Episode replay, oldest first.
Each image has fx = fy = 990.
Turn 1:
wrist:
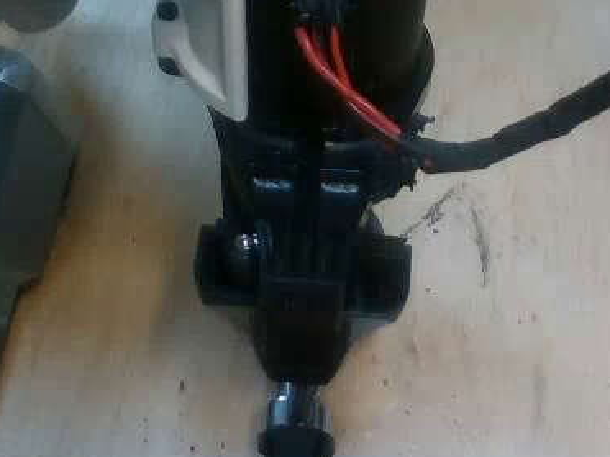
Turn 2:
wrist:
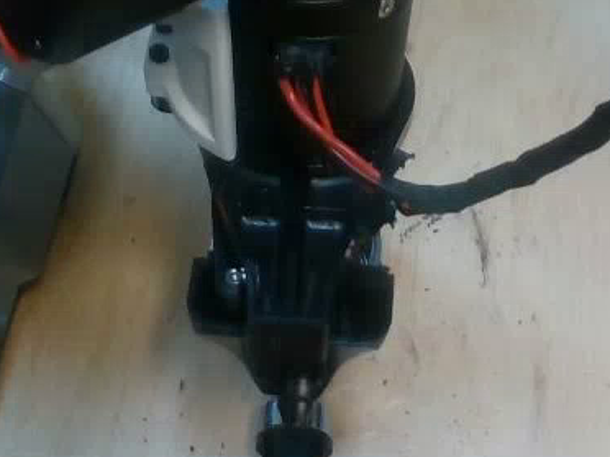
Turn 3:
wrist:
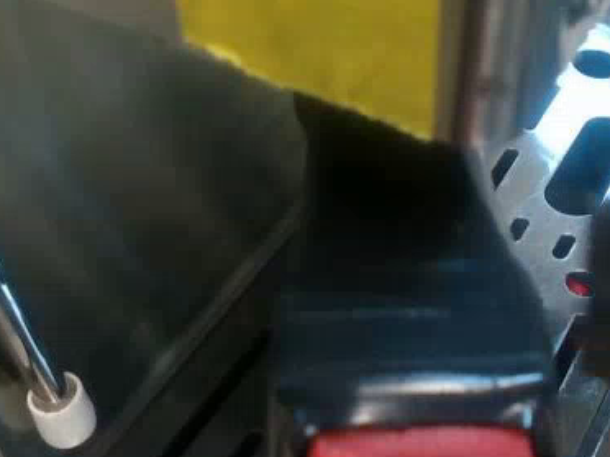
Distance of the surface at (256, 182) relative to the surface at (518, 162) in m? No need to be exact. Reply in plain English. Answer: About 0.10 meters.
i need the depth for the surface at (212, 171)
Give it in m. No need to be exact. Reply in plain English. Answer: Somewhere near 0.27 meters.
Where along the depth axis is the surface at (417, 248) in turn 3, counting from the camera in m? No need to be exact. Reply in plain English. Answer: About 0.09 meters from the camera.
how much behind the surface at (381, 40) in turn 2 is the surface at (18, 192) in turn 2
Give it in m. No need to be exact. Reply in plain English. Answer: The surface at (18, 192) in turn 2 is 0.12 meters farther back.
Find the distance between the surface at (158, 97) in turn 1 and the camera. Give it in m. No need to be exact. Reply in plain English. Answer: 0.43 meters.
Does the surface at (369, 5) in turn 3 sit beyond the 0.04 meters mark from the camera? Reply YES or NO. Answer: YES
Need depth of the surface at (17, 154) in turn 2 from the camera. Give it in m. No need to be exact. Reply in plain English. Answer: Its depth is about 0.36 meters.
